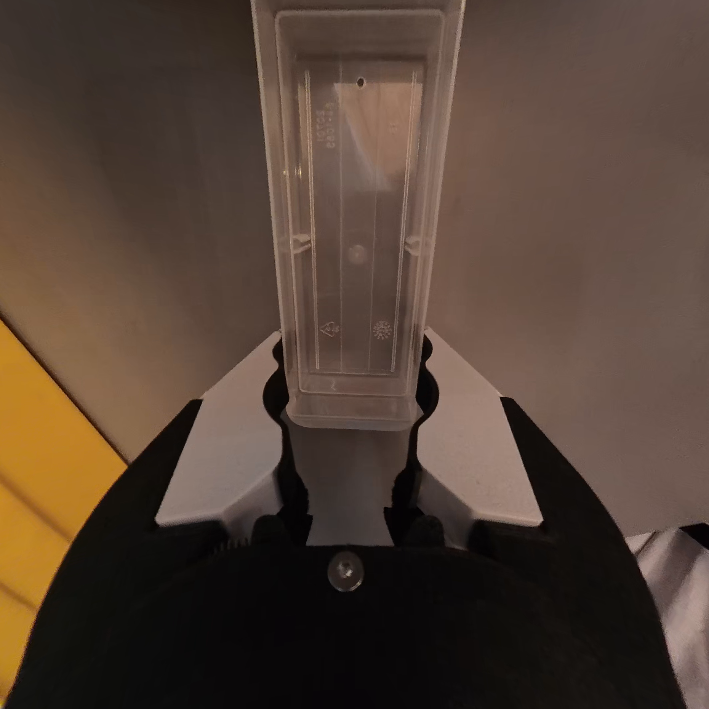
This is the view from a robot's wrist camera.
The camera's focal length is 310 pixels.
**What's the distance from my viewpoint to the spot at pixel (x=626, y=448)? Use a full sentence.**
The range from the camera to the spot at pixel (x=626, y=448) is 17.6 cm.

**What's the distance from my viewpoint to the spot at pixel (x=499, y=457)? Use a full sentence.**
The range from the camera to the spot at pixel (x=499, y=457) is 7.3 cm.

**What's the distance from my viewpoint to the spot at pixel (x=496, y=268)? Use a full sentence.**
The range from the camera to the spot at pixel (x=496, y=268) is 14.2 cm.

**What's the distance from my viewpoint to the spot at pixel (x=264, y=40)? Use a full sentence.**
The range from the camera to the spot at pixel (x=264, y=40) is 9.4 cm.

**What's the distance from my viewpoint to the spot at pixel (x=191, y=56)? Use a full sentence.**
The range from the camera to the spot at pixel (x=191, y=56) is 11.8 cm.

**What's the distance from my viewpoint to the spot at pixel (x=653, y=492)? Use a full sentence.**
The range from the camera to the spot at pixel (x=653, y=492) is 18.8 cm.

